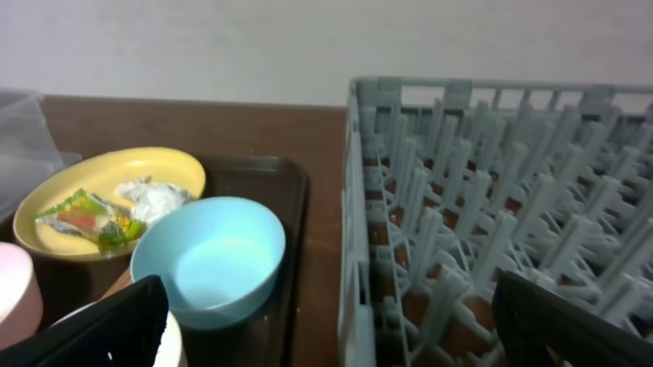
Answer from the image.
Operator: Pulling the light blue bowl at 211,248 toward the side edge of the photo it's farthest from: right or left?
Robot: Right.
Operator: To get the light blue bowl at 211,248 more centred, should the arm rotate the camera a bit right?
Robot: No.
